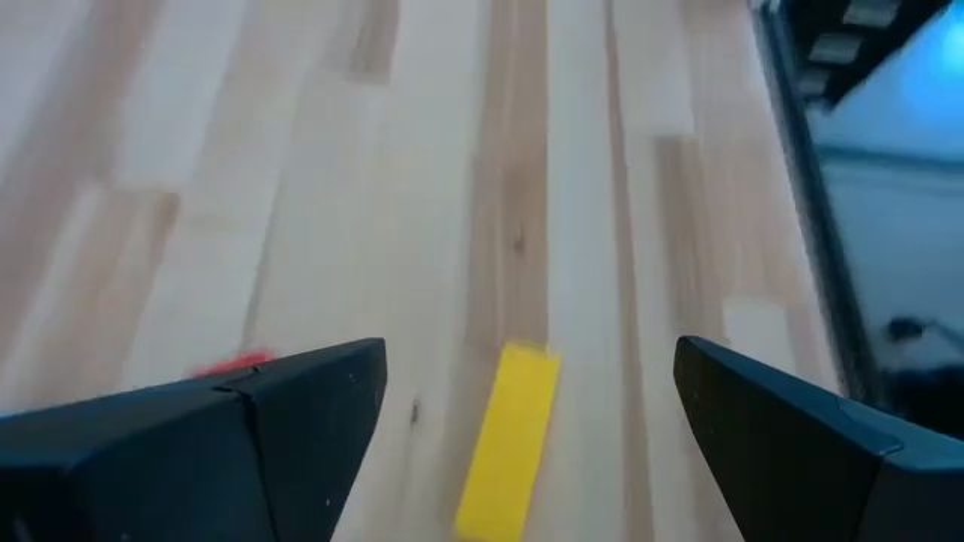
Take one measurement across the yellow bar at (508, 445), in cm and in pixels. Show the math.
True size ≈ 2.5 cm
Edges: (478, 438), (543, 453)
Size in pixels = sqrt((543 - 478)^2 + (453 - 438)^2) = 67 px
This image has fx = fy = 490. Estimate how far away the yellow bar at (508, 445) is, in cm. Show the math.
Distance from the camera = focal length * true size / size in pixels = 490 * 2.5 / 67 = 18.3 cm
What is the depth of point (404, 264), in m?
0.228
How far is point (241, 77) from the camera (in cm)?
26.0
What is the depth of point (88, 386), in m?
0.195
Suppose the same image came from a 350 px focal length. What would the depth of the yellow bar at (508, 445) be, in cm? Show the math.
Distance from the camera = focal length * true size / size in pixels = 350 * 2.5 / 67 = 13.1 cm
